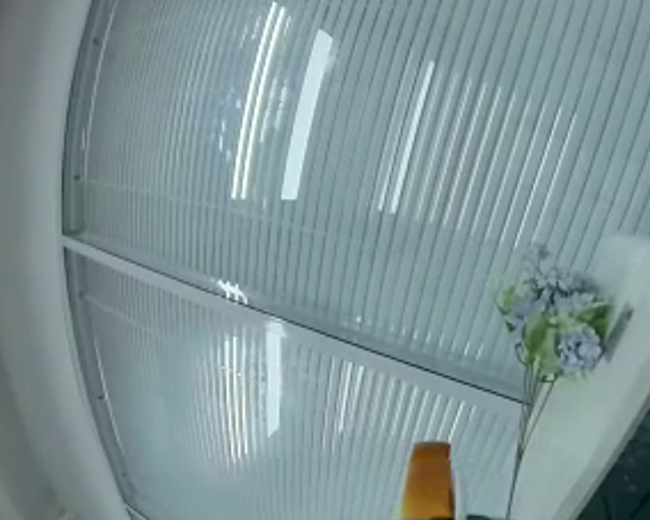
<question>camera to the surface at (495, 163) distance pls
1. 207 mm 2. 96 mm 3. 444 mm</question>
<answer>3</answer>
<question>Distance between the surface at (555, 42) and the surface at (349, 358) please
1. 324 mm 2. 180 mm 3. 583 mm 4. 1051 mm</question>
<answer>3</answer>
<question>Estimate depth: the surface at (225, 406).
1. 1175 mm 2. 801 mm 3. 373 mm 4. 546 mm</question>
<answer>2</answer>
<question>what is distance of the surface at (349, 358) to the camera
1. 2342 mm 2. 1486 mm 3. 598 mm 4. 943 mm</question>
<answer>3</answer>
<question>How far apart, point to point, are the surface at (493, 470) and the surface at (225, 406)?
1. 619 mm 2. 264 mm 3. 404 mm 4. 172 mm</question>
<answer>1</answer>
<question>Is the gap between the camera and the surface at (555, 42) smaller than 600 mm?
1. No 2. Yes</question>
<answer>2</answer>
